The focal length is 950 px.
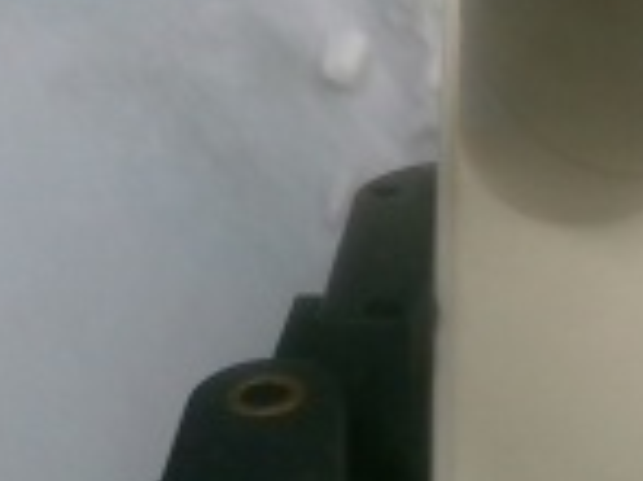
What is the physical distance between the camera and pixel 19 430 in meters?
0.211

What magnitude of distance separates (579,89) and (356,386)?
0.033m

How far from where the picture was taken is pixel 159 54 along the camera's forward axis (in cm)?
26.7

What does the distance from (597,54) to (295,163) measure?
169 millimetres

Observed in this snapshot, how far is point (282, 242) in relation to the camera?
23.3 cm

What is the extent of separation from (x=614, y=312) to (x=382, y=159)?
0.164 metres

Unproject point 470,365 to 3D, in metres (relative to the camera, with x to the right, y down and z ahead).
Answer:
(0.013, 0.011, 0.083)

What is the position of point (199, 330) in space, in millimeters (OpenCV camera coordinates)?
(-26, 20, 222)

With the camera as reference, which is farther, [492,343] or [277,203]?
[277,203]

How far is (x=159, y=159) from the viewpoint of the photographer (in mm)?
248

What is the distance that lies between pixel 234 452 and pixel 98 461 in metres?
0.147

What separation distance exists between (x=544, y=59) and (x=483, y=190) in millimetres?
16

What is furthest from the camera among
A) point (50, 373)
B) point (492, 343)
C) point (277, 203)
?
point (277, 203)

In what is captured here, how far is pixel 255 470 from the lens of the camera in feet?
0.217

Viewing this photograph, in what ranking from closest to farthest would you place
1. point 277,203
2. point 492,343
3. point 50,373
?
point 492,343 → point 50,373 → point 277,203

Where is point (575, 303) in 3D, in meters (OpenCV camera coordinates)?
(0.023, 0.006, 0.085)

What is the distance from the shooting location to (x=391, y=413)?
3.12 inches

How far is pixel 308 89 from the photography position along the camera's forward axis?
0.259 m

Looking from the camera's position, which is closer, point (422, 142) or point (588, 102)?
point (588, 102)

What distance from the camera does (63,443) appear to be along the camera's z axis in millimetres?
209

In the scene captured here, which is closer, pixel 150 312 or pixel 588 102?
pixel 588 102

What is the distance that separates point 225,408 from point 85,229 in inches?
6.77

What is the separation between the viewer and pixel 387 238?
0.305ft
